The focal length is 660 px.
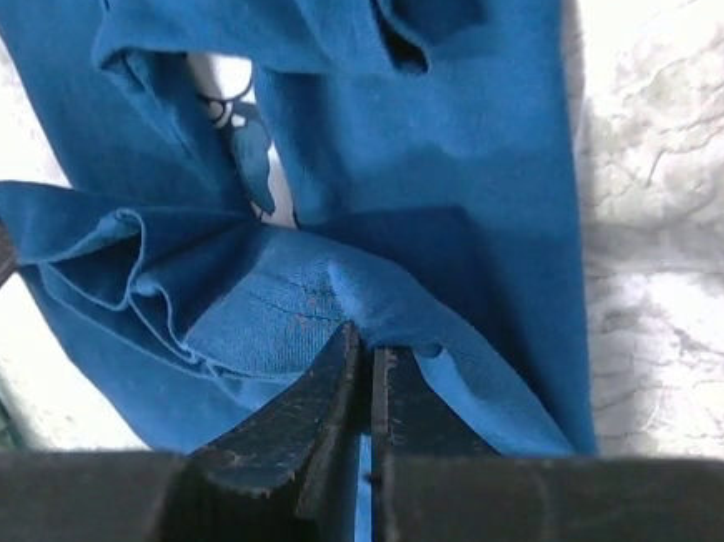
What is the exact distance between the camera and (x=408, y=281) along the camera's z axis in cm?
16.1

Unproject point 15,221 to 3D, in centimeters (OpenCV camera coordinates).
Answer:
(-11.3, -1.6, 21.7)

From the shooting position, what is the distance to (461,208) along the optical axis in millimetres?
164

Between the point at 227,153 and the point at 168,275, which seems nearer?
the point at 168,275

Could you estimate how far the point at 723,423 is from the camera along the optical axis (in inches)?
6.10

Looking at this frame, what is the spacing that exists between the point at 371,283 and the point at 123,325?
0.312ft

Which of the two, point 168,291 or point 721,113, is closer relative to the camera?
point 721,113

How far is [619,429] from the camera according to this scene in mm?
176

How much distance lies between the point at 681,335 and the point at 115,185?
8.01 inches

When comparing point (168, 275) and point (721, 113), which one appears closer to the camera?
point (721, 113)

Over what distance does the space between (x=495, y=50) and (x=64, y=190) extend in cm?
14.6

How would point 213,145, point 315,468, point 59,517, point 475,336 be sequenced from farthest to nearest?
point 213,145
point 475,336
point 315,468
point 59,517

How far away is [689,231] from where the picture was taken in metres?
0.14

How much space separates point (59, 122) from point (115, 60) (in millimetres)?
89

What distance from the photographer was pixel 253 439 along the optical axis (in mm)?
83

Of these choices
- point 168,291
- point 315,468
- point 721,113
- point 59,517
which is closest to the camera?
point 59,517

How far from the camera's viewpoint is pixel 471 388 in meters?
0.15

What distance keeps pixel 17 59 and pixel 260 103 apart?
0.14 meters

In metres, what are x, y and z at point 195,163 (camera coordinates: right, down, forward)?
(-0.054, -0.035, 0.214)

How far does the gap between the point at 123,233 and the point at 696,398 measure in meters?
0.16

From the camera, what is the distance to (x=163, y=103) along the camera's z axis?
197 millimetres

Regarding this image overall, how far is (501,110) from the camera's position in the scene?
0.475 ft

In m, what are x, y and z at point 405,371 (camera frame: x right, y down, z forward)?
(0.007, 0.017, 0.111)
